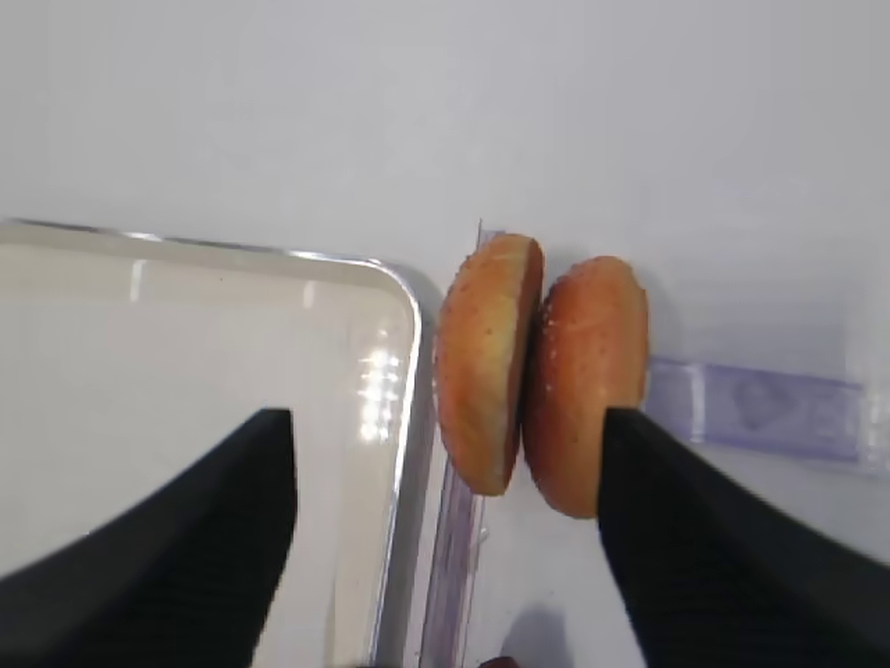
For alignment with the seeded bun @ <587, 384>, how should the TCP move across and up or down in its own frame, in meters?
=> 0.043 to the right; 0.029 down
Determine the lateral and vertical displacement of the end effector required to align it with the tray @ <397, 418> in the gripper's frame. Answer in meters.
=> 0.022 to the left; 0.091 down
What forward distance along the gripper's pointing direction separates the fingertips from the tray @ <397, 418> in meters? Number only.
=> 0.166
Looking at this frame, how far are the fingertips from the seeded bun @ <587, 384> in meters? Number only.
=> 0.096
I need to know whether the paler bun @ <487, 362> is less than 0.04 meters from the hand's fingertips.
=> no
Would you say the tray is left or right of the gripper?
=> left
